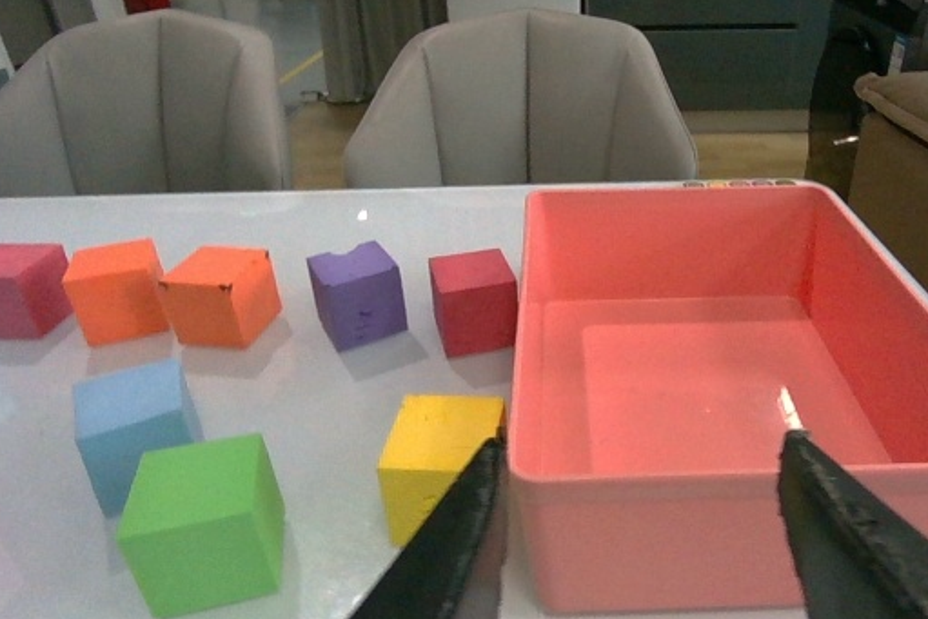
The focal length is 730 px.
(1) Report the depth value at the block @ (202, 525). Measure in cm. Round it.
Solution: 35 centimetres.
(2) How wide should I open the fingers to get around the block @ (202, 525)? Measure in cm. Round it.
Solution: 9 centimetres.
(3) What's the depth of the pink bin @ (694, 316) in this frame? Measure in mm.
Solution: 615 millimetres.
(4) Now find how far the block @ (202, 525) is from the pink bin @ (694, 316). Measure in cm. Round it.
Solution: 40 centimetres.
